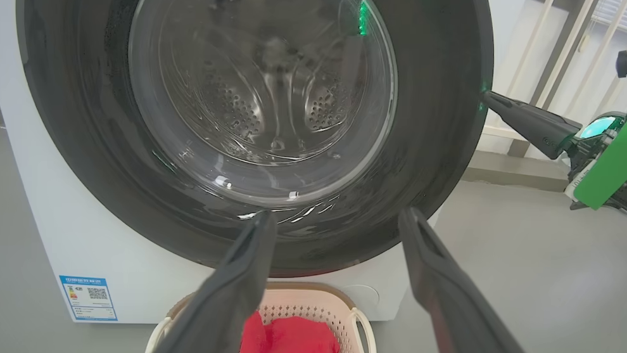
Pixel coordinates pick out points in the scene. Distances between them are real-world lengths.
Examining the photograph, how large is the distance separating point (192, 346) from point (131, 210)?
1.332ft

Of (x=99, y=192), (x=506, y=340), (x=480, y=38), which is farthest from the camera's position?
(x=99, y=192)

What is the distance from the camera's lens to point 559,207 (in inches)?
50.11

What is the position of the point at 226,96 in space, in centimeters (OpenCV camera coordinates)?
(-11.5, -10.6, 43.4)

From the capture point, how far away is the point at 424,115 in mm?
371

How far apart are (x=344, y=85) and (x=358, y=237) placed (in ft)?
0.699

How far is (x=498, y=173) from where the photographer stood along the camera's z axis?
1388 millimetres

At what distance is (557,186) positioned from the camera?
1412 mm

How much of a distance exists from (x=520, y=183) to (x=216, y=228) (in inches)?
59.60

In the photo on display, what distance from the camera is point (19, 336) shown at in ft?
1.787

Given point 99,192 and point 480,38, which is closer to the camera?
point 480,38

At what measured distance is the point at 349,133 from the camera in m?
0.435

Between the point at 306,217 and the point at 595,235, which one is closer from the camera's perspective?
the point at 306,217

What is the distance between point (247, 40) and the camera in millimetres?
394

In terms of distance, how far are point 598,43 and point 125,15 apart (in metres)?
1.908

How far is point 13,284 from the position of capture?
0.634 m

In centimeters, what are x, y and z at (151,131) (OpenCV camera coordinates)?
(-20.1, -5.5, 41.1)

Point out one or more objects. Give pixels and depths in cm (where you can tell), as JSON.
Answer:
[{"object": "white railing", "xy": [582, 15], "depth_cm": 126.3}, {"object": "clear glass bowl", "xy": [259, 68]}, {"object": "basket", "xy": [329, 296], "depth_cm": 53.5}]
